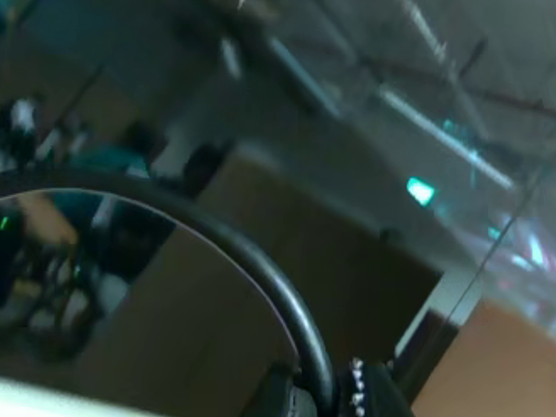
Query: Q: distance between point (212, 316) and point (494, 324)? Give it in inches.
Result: 25.1
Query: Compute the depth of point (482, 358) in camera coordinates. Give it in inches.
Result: 34.6
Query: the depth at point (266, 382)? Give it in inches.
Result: 3.3
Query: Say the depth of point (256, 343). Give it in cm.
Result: 117.6
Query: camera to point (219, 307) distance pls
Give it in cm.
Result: 127.4
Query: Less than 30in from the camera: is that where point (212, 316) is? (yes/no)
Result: No.
